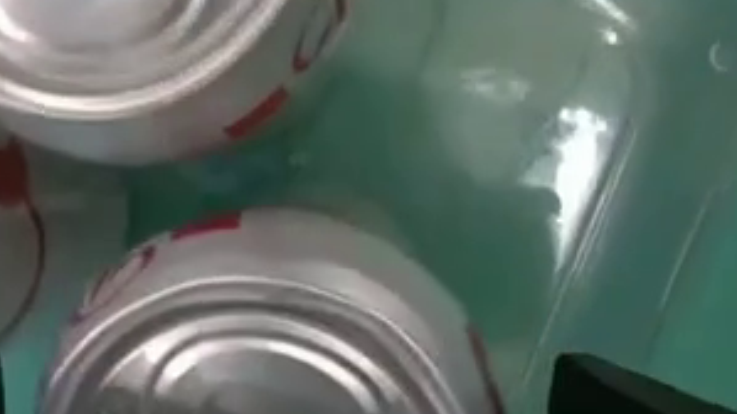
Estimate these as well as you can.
* **the spot at (x=578, y=80) depth from viewpoint:** 21.3 cm
* **the spot at (x=489, y=262) depth value:** 21.5 cm
* **3D distance between the spot at (x=578, y=80) and the spot at (x=294, y=309):** 14.2 cm
* **camera range to the spot at (x=688, y=220):** 21.7 cm
* **deeper object, the spot at (x=343, y=190) vs the spot at (x=294, y=309):** the spot at (x=343, y=190)
